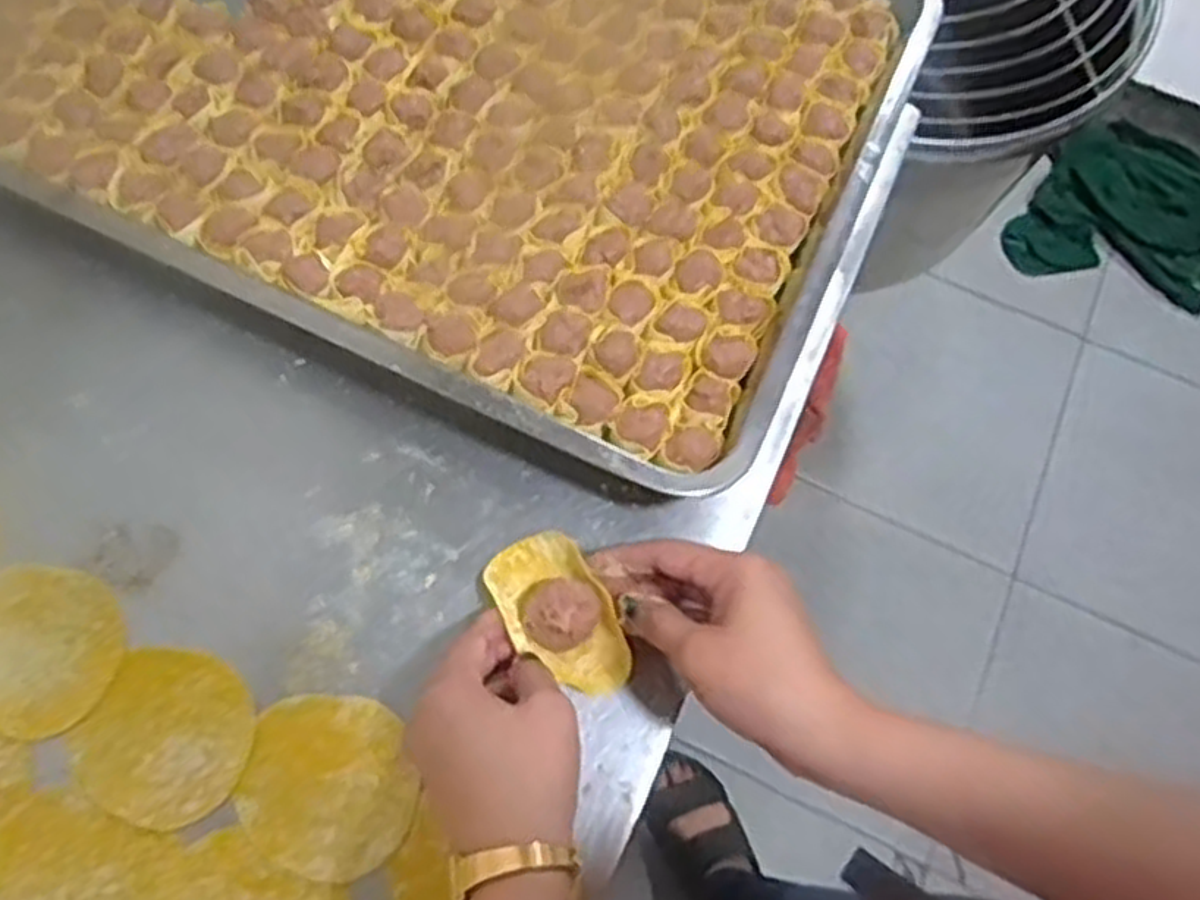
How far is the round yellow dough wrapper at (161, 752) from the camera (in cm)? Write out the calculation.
Opposite edges: (67, 741), (252, 740)
True span: about 8.8 cm
Span in the image = sqrt((252 - 67)^2 + (741 - 740)^2) = 185 px
Focal length: about 990 px
Distance = focal length * true span / span in the image = 990 * 8.8 / 185 = 47.1 cm
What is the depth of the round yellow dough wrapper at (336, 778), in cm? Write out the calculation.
Opposite edges: (324, 695), (324, 883)
True span: about 8.9 cm
Span in the image = 883 - 695 = 188 px
Distance = focal length * true span / span in the image = 990 * 8.9 / 188 = 46.9 cm
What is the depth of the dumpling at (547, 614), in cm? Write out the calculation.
Opposite edges: (519, 540), (605, 697)
True span: about 8.8 cm
Span in the image = sqrt((605 - 519)^2 + (697 - 540)^2) = 179 px
Distance = focal length * true span / span in the image = 990 * 8.8 / 179 = 48.7 cm
